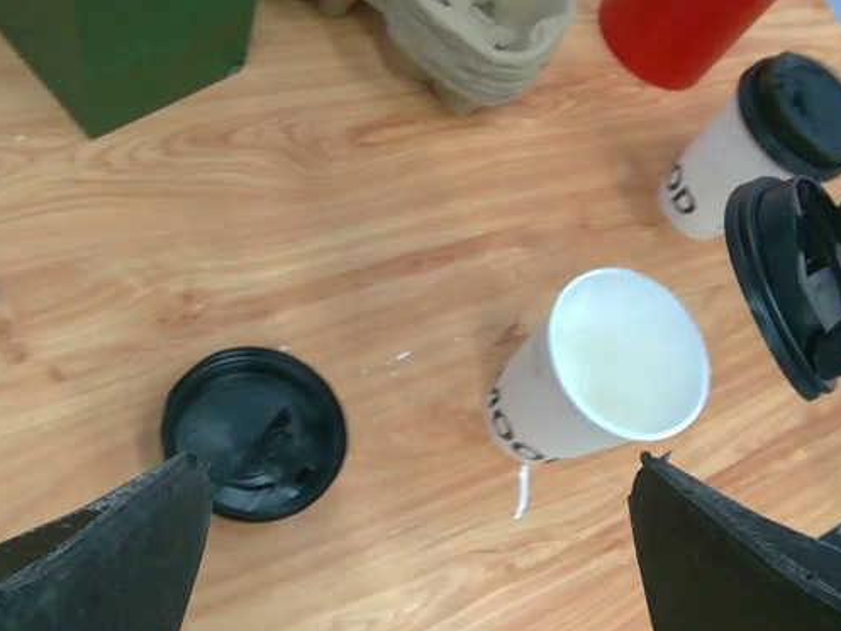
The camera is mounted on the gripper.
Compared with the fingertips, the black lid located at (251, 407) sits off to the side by 9.0 centimeters left.
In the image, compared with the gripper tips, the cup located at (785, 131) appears higher.
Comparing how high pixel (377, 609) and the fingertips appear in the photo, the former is lower.
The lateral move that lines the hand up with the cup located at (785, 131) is 21.6 centimeters right.
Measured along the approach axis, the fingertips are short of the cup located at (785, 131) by 31.5 centimeters.
